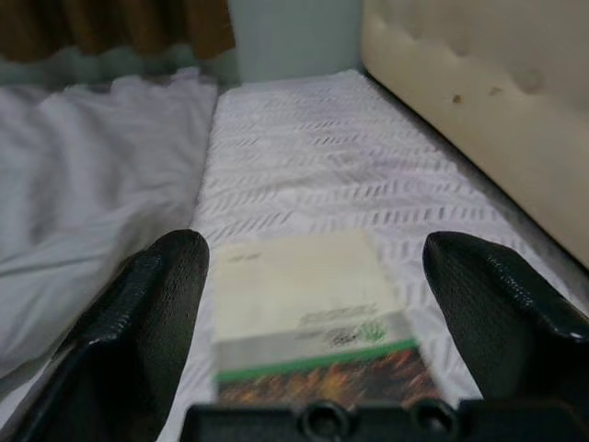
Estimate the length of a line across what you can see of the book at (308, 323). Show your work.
Physical span ≈ 19.7 cm
Edges: (215, 331), (404, 316)
Span in the image = √((404 - 215)² + (331 - 316)²) = 190 px
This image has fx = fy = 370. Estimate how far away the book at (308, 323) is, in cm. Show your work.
Depth = focal length · physical span / span in the image = 370 · 19.7 / 190 = 38.4 cm
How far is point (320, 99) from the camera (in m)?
0.870
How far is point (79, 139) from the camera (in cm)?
72.7
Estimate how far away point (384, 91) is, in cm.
89.0
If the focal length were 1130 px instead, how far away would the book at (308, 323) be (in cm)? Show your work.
Depth = focal length · physical span / span in the image = 1130 · 19.7 / 190 = 117.2 cm
